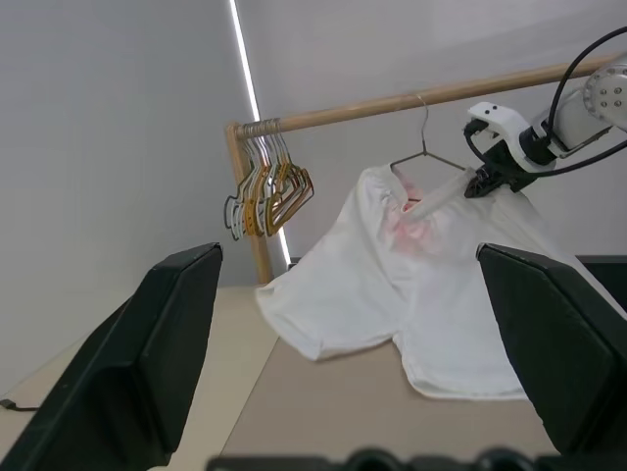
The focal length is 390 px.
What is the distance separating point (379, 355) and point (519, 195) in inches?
10.72

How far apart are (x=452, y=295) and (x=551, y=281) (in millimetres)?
465

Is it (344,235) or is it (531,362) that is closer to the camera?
(531,362)

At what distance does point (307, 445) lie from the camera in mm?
363

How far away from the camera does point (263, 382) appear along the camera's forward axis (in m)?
0.474

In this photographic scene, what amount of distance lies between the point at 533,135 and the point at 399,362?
29.9 cm

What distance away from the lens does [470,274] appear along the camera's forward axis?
51.5 cm

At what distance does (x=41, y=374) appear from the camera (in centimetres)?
58.0

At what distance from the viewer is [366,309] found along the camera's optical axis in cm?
54.5

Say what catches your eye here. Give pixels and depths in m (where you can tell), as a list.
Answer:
- thin dark-grey wire hanger [424, 148]
- wooden rail [391, 99]: 0.711 m

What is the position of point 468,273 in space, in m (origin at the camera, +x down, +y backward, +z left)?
(0.049, -0.516, -0.211)

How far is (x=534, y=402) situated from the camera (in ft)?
0.259

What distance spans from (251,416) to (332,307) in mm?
195

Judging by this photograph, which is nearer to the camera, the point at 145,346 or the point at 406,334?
the point at 145,346

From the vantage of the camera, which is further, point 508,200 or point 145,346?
point 508,200

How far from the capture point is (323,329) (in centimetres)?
54.5

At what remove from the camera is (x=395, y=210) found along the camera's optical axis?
22.31 inches

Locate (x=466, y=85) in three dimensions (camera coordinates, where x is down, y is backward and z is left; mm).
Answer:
(-269, -680, -276)
